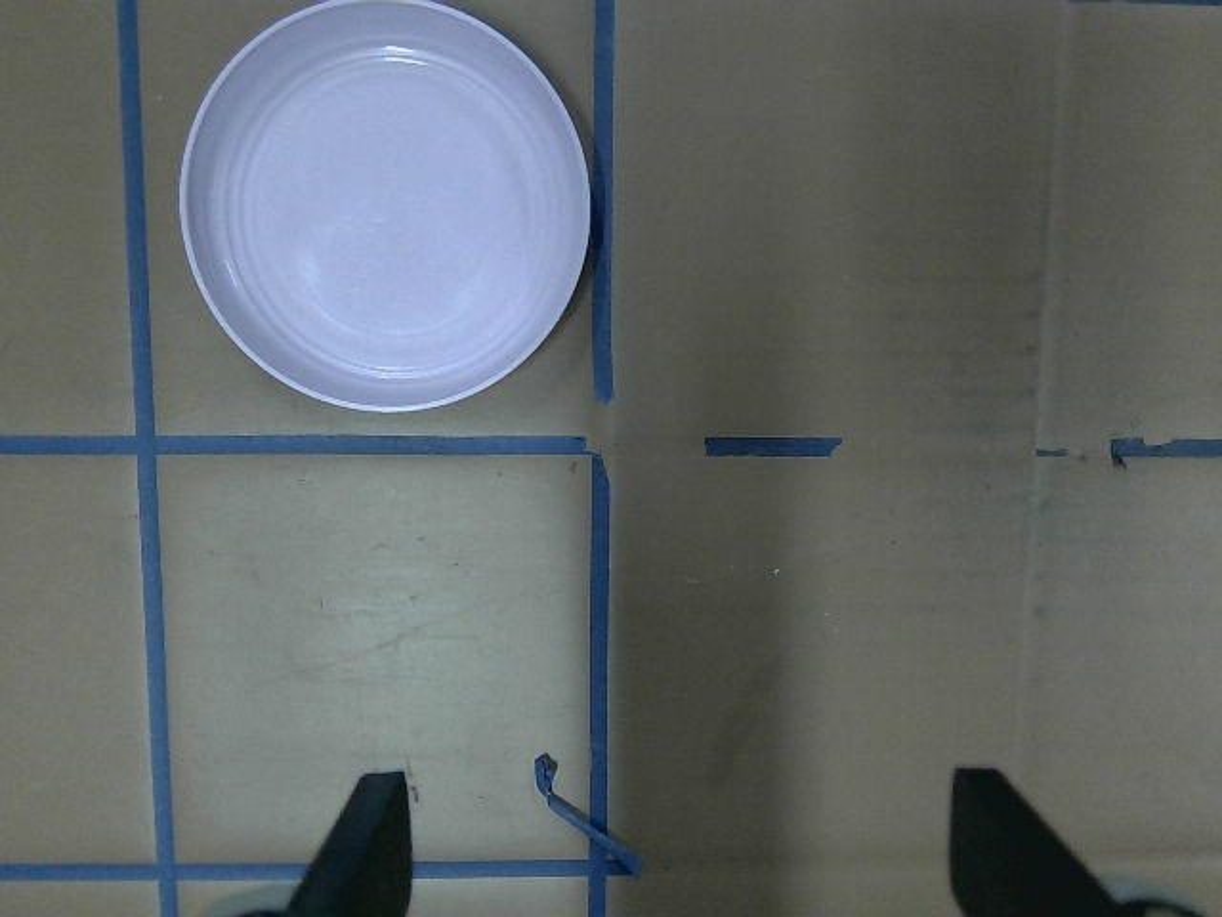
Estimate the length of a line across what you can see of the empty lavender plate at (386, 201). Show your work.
Actual size ≈ 20.1 cm
Opposite edges: (180, 206), (589, 206)
Apparent size = 589 - 180 = 409 px
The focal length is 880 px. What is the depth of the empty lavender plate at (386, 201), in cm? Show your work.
Depth = focal length · actual size / apparent size = 880 · 20.1 / 409 = 43.2 cm
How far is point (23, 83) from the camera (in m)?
0.446
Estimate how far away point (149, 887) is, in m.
0.494
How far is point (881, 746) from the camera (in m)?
0.500
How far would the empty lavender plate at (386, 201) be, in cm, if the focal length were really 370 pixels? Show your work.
Depth = focal length · actual size / apparent size = 370 · 20.1 / 409 = 18.2 cm
